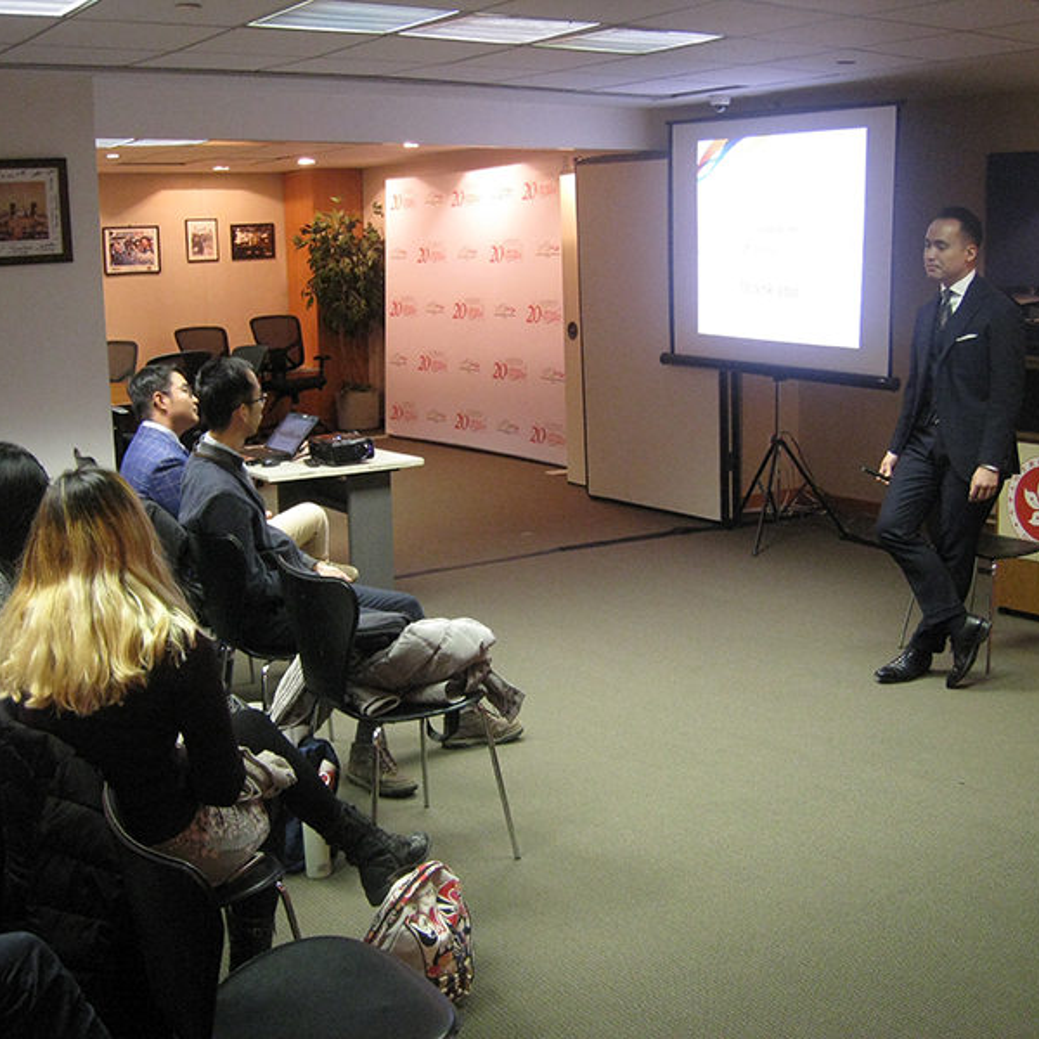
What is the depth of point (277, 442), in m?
6.012
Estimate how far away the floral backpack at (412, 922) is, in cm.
282.4
